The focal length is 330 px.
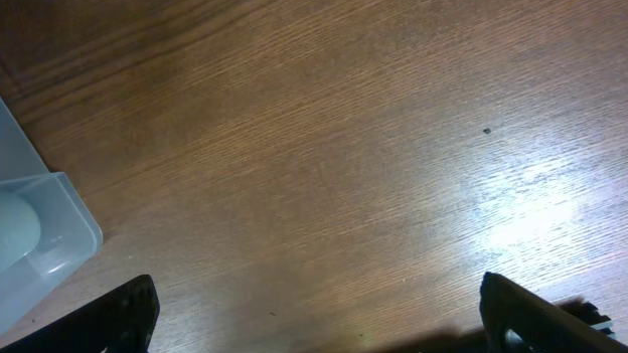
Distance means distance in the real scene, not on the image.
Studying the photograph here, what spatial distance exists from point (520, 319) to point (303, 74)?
20.6 centimetres

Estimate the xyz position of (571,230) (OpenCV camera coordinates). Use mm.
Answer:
(207, 44, 263)

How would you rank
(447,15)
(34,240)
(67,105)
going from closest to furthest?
(447,15) < (67,105) < (34,240)

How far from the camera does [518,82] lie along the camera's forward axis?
0.236 meters

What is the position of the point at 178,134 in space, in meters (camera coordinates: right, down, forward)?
(-0.107, -0.033, 0.256)

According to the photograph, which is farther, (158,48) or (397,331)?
(397,331)

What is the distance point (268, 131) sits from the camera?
0.828 ft

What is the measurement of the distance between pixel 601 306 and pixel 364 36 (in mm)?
300

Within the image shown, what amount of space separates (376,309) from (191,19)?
0.278 m

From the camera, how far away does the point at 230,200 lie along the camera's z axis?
0.880 ft

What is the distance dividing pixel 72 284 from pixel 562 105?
43.4 centimetres

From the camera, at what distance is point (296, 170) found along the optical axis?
0.851ft

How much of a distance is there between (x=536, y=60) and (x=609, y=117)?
0.230 feet

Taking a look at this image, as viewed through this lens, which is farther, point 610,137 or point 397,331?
point 397,331

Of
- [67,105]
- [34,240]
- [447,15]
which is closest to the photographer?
[447,15]

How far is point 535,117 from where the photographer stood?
241 mm

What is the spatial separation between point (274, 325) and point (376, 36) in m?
0.258

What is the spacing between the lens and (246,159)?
25.9 centimetres

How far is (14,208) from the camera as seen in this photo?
10.75 inches

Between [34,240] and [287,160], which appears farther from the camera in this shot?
[34,240]

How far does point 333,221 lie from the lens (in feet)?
0.882

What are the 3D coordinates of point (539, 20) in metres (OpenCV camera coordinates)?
(0.157, -0.108, 0.225)

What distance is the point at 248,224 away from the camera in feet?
0.896
